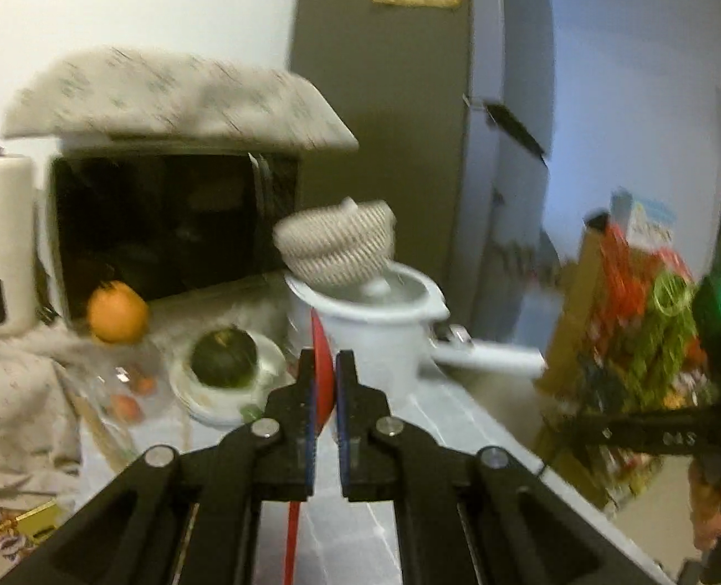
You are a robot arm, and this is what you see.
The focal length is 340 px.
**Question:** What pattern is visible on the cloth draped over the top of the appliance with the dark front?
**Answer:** A faint floral pattern

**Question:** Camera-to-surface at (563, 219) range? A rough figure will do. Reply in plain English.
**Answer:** From where the picture was taken, the surface at (563, 219) is about 2218 mm away.

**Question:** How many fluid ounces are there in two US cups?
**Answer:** 16 fluid ounces

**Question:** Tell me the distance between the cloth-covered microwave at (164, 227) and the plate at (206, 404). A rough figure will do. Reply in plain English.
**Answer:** A straight line from the cloth-covered microwave at (164, 227) to the plate at (206, 404) would be 262 mm long.

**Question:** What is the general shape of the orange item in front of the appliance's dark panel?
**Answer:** Round

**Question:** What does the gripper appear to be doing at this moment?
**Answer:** Holding a thin red object

